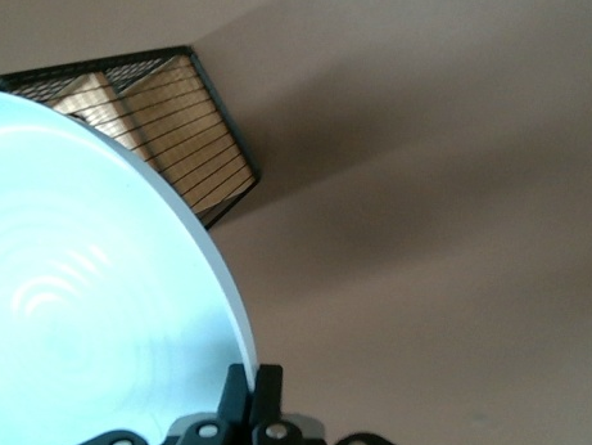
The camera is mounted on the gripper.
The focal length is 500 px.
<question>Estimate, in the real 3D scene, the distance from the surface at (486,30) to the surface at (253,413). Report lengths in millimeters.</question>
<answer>400</answer>
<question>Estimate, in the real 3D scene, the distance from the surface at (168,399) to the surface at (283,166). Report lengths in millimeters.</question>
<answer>370</answer>
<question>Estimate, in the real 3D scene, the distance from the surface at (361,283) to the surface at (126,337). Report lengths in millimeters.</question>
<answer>402</answer>
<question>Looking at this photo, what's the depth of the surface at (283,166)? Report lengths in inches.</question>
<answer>20.7</answer>
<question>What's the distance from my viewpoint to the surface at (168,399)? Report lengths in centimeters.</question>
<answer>17.6</answer>
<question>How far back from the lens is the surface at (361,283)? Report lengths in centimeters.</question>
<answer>55.3</answer>
